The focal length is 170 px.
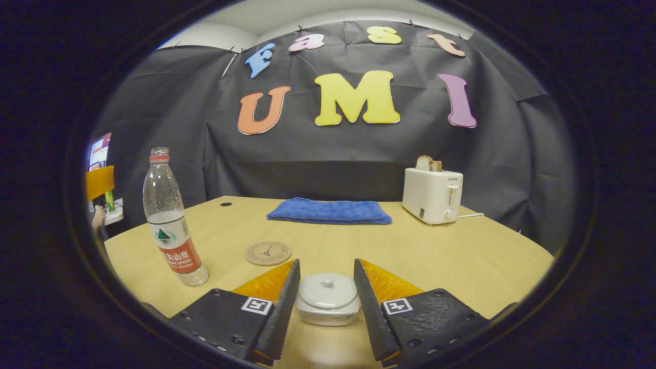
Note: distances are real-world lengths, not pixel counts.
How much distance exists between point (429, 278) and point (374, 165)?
508mm

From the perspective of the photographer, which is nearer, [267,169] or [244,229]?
[244,229]

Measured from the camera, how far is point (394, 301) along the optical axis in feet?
0.224

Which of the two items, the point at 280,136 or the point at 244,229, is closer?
the point at 244,229

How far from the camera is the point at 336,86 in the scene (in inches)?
23.95

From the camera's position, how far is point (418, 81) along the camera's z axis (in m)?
0.506

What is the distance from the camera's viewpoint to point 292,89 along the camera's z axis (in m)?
0.654

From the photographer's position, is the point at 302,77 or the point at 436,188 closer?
the point at 436,188

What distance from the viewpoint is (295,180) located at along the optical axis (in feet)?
2.291

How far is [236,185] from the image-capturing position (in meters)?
0.761

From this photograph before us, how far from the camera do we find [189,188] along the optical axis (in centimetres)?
65.2

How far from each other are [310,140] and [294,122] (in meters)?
0.130

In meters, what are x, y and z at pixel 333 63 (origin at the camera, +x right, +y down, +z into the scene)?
(0.017, -0.682, 0.592)

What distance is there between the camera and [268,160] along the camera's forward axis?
0.698 meters

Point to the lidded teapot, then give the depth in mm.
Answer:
(328, 306), 94 mm

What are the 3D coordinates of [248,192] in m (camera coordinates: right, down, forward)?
(-0.402, 0.033, 0.755)

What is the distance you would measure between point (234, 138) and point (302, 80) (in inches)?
18.43

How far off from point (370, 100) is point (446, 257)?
2.194 feet
